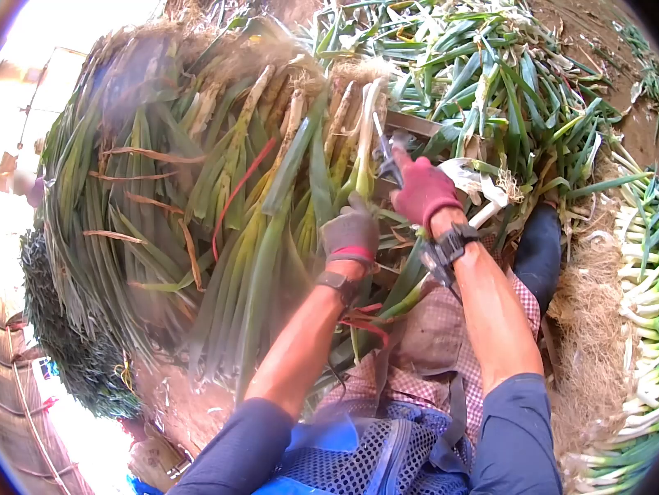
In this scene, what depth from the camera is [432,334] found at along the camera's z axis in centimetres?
38.4

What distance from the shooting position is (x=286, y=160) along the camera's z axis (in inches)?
17.36

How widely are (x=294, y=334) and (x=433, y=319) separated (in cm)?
23.9

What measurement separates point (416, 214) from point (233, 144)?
0.35 meters

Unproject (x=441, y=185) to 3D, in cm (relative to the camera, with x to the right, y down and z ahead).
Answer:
(15.3, -8.5, 31.4)

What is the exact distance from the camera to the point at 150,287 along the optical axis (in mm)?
400

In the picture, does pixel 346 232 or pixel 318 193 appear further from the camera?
pixel 318 193

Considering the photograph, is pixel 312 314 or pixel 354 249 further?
pixel 354 249

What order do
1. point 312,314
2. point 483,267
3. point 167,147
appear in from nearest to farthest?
point 483,267 < point 312,314 < point 167,147

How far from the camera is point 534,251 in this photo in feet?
1.39

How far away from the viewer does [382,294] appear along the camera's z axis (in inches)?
21.32

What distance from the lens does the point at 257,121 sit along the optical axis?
0.46m

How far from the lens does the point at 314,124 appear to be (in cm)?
45.9

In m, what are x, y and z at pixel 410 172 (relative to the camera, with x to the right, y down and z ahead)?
(0.114, -0.106, 0.332)

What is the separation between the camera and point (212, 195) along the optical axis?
426 millimetres

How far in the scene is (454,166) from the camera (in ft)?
1.47

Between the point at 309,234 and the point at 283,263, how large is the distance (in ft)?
0.23

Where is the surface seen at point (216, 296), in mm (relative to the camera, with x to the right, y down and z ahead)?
(-227, 98, 463)

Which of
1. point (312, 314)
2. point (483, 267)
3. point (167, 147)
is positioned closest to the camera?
point (483, 267)

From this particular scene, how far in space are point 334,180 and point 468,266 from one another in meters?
0.29

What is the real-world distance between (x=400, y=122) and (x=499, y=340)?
451 mm

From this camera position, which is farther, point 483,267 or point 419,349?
point 419,349

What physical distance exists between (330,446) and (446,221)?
0.31 meters
